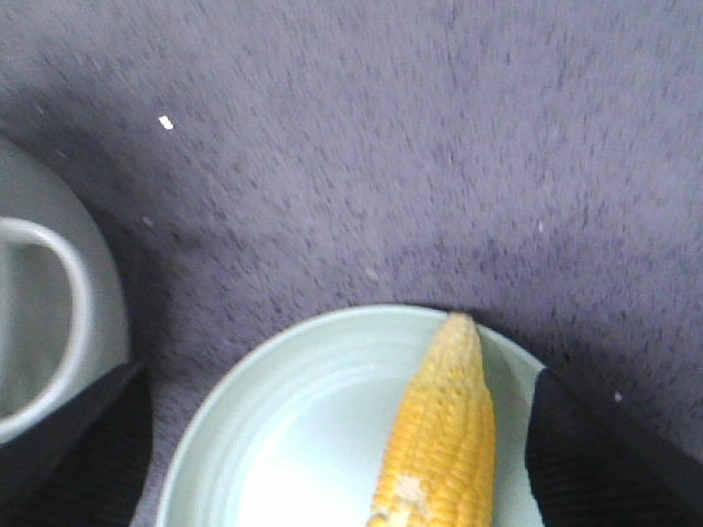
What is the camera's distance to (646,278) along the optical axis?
0.281 m

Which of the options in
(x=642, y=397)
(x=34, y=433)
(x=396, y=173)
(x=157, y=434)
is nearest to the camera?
(x=34, y=433)

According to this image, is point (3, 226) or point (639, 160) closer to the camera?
point (3, 226)

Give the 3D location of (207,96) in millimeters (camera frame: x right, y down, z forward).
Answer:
(-77, -89, 339)

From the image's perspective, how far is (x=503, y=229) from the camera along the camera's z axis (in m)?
0.294

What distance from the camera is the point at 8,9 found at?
382 millimetres

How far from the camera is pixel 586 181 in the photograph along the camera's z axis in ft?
0.966

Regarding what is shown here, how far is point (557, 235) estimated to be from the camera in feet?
0.950

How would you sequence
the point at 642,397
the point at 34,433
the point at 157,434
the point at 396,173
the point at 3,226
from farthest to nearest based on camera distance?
the point at 157,434 → the point at 396,173 → the point at 642,397 → the point at 3,226 → the point at 34,433

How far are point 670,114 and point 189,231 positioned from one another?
234mm

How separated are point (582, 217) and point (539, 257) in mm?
27

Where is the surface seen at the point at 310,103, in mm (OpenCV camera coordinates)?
(-21, -81, 324)

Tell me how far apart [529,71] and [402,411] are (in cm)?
18.2

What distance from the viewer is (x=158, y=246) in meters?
0.315

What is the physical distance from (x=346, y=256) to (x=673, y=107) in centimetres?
16.6

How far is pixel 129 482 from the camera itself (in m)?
0.098

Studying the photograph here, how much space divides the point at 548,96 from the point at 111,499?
0.904 feet

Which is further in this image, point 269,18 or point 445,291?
point 269,18

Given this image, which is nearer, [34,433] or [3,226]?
[34,433]

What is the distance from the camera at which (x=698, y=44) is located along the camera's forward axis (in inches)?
11.98

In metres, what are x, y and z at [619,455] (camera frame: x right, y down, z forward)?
(0.037, 0.026, 0.089)

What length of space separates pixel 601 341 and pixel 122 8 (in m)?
0.311

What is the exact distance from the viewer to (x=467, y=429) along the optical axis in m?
0.210
